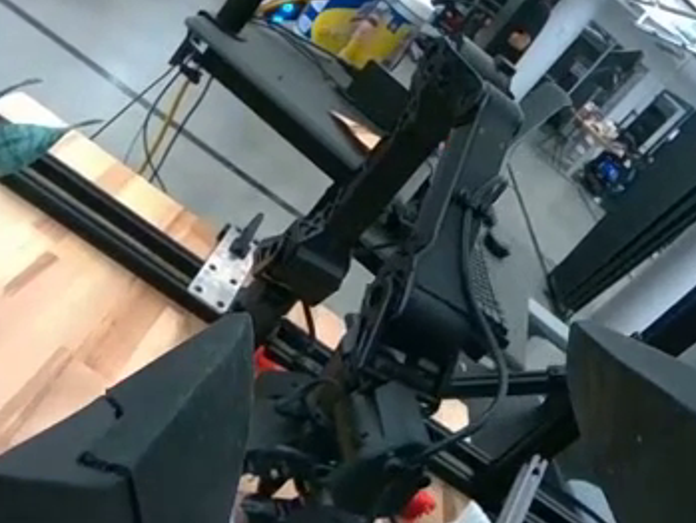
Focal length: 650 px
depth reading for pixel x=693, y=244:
150.8 inches
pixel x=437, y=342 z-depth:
18.5 inches
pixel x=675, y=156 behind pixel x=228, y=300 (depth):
109.1 inches
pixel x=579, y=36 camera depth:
171.9 inches
